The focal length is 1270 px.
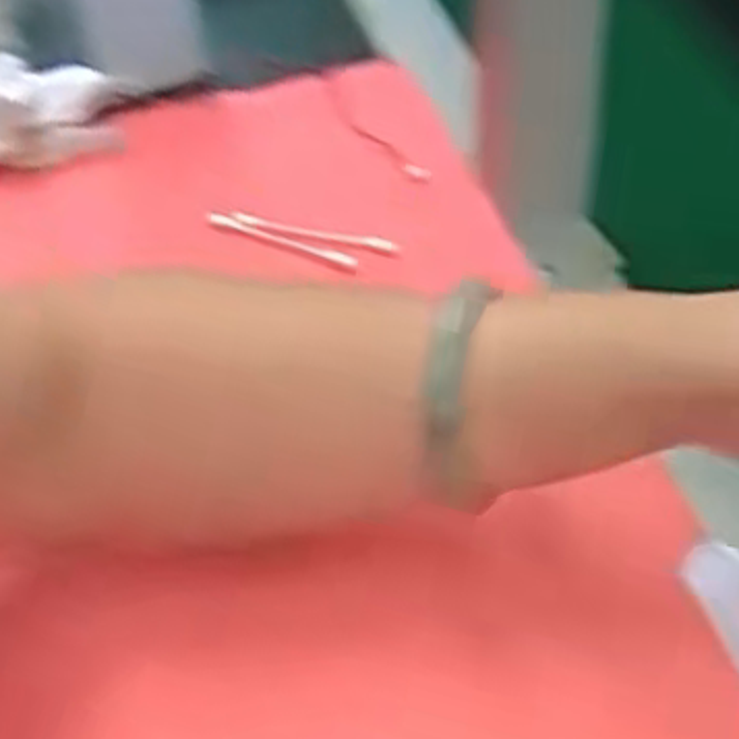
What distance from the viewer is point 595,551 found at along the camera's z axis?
1.360 feet

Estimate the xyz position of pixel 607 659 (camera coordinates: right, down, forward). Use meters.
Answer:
(0.075, 0.091, 0.393)

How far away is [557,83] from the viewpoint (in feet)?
2.778

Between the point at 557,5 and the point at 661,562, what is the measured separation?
0.451 m

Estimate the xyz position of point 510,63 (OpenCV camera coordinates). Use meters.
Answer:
(0.092, -0.196, 0.849)

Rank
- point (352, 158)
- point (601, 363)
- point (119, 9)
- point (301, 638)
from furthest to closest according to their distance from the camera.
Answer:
point (119, 9), point (352, 158), point (301, 638), point (601, 363)

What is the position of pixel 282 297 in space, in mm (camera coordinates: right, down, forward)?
(-26, -21, 382)

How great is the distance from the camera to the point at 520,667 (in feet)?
1.288

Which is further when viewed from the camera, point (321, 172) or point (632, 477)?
point (321, 172)

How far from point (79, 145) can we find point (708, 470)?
331 millimetres

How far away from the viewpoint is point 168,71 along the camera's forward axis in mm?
652

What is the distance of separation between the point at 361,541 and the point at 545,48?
1.599 feet

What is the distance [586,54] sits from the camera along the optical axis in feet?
2.672

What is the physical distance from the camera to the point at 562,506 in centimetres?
42.4

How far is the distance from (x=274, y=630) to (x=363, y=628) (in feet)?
0.096

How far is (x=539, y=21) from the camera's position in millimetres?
793

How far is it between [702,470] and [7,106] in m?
0.354

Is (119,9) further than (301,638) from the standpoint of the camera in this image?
Yes

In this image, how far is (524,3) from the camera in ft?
2.562

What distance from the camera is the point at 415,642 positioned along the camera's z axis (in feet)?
1.307

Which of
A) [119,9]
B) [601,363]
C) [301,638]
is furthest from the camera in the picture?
[119,9]

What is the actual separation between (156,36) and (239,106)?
2.79 inches
